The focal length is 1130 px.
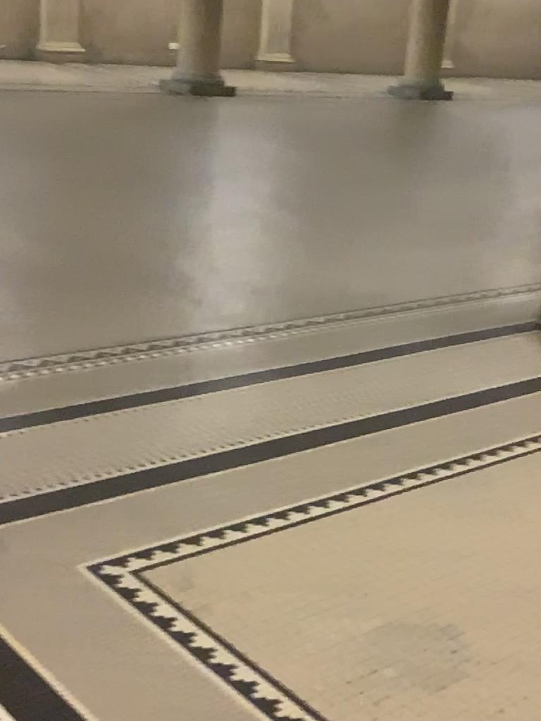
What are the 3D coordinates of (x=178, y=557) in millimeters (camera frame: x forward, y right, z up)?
(2996, -246, -526)

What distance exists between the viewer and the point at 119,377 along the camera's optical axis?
4.35 m

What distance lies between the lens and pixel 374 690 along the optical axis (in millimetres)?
2485

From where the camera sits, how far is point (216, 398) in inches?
165

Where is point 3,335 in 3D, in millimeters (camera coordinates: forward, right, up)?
(4691, -1093, 102)

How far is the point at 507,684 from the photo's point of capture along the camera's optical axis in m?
2.54

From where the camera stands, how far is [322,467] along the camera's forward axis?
3649mm

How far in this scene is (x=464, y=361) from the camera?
4.85 metres

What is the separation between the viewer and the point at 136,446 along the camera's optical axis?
146 inches

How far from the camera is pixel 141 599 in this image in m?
2.77

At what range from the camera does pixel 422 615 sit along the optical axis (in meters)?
2.80
